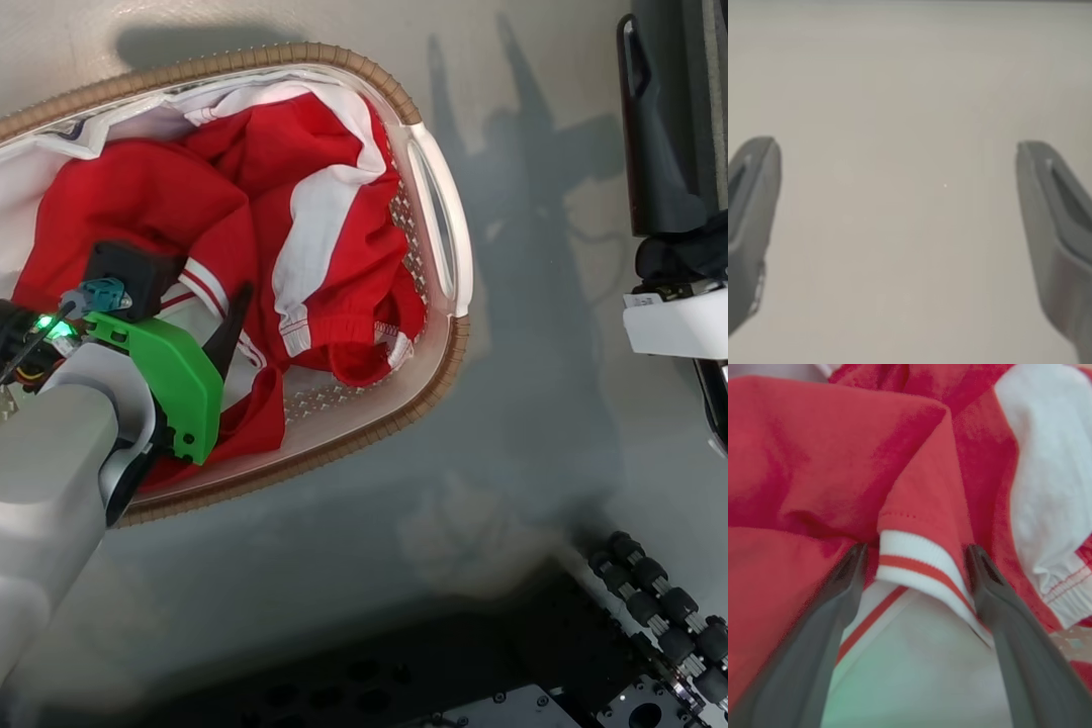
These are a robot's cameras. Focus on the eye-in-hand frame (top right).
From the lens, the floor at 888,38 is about 57.1 centimetres away.
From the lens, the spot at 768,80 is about 54.3 centimetres away.
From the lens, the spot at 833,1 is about 60.3 centimetres away.
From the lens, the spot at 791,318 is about 41.8 centimetres away.
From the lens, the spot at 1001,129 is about 50.5 centimetres away.
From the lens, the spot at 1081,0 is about 59.3 centimetres away.
